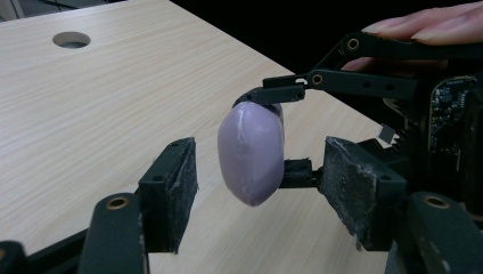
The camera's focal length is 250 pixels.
I need the length of the purple soap bar located at (251, 131). Measure in centimeters. 4.9
Tell me how wide the purple soap bar located at (251, 131) is. Measure in centimeters. 3.2
